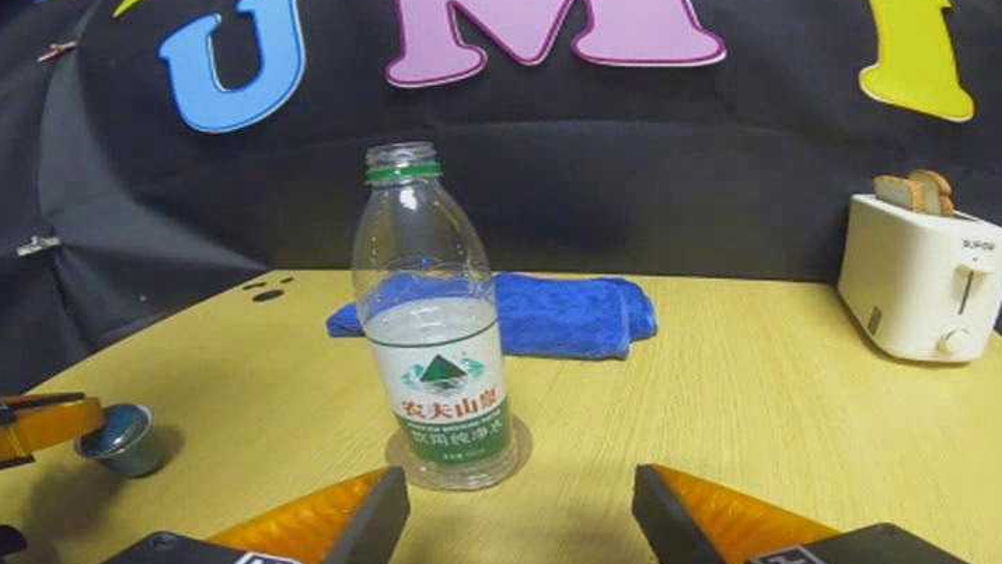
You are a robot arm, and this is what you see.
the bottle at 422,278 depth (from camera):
19.1 cm
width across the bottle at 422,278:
6.2 cm
